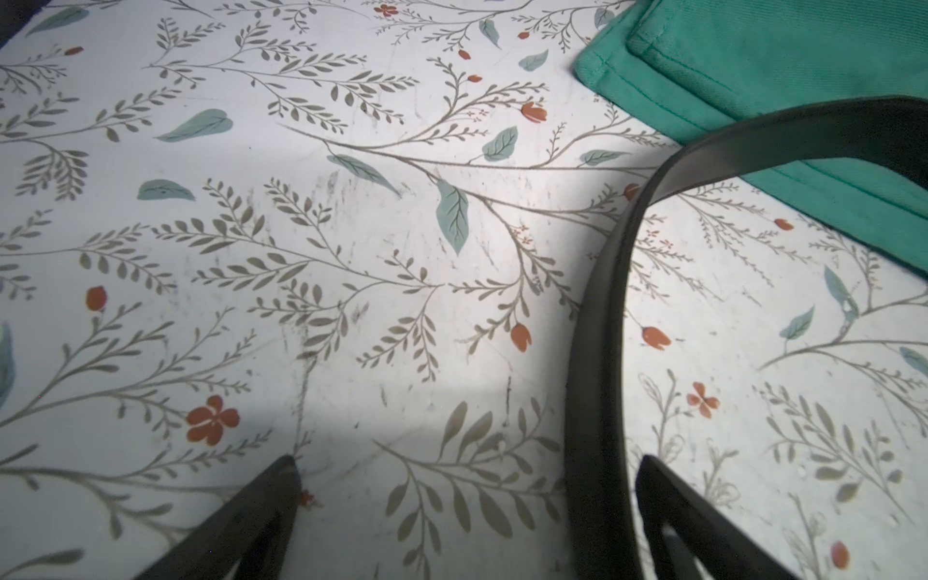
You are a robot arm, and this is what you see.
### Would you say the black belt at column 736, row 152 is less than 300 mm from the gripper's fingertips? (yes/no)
Yes

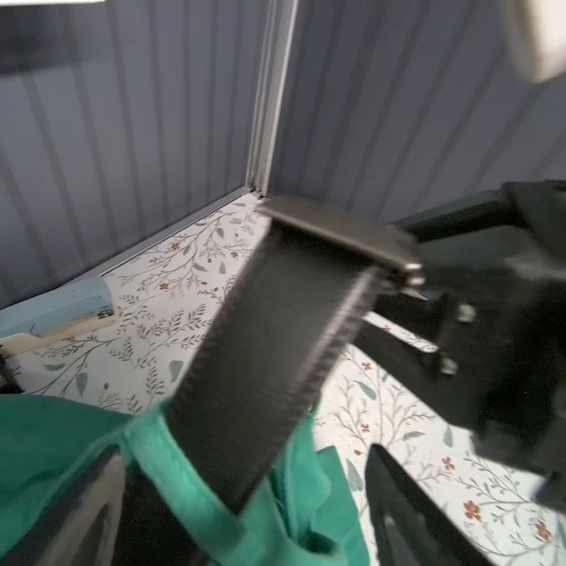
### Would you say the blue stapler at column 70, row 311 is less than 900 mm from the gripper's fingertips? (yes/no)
Yes

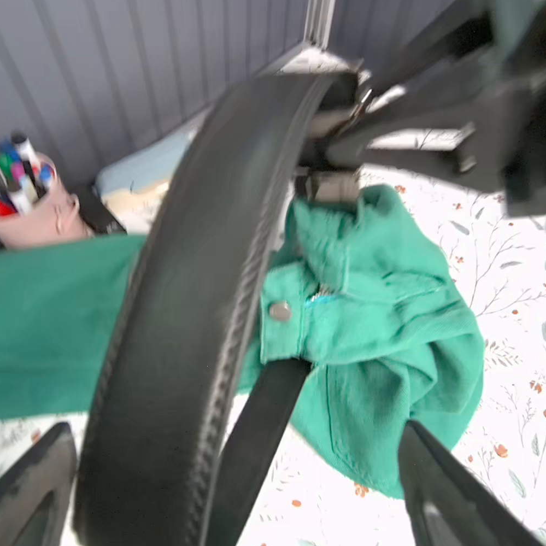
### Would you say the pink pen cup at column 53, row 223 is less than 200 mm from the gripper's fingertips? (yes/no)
No

